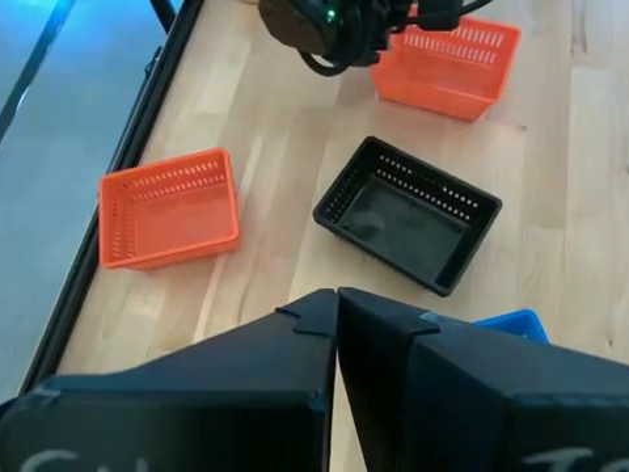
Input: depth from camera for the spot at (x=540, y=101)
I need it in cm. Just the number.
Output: 57
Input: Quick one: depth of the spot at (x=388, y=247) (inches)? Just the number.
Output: 20
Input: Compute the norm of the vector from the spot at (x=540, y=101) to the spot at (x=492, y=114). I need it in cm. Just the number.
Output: 7
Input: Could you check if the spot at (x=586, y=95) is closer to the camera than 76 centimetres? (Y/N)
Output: Y.
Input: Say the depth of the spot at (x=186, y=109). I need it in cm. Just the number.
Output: 60
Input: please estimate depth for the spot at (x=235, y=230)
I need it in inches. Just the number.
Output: 19
